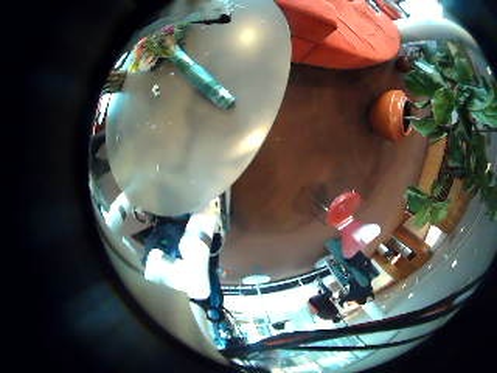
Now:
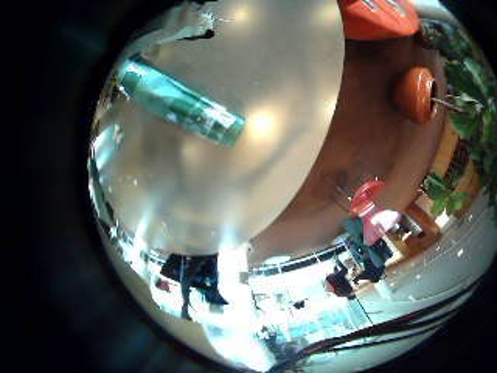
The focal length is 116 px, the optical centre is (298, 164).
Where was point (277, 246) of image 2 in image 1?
[255, 263]
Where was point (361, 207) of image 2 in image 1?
[339, 220]
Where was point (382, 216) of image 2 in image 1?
[363, 231]
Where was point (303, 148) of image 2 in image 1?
[263, 121]
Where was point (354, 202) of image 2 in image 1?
[332, 214]
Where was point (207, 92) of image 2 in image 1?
[221, 86]
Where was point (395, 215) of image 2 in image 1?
[377, 230]
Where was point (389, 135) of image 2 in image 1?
[367, 155]
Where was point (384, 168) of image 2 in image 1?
[365, 186]
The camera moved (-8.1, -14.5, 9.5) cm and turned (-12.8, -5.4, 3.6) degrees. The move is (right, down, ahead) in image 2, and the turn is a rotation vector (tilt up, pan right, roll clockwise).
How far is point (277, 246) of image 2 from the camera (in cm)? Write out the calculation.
In image 1: (255, 263)
Lens distortion: too large to triangulate
Depth ≈ 181.2 cm
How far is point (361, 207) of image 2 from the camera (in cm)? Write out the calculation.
In image 1: (339, 220)
Lens distortion: too large to triangulate
Depth ≈ 116.1 cm
